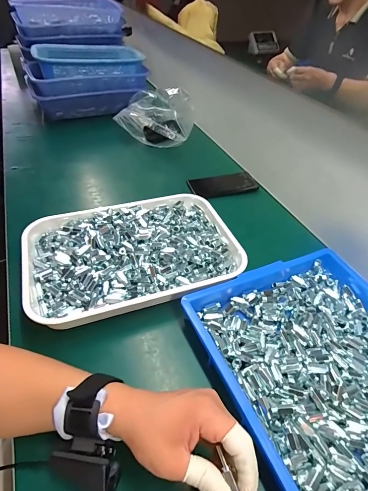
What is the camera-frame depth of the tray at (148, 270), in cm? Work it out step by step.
Edges: (21, 294), (244, 250)
Actual size across the line of sight ~ 39.3 cm
Size in the image = sqrt((244 - 21)**2 + (294 - 250)**2) = 227 px
Focal length ~ 310 px
Distance from the camera = focal length * actual size / size in the image = 310 * 39.3 / 227 = 53.7 cm
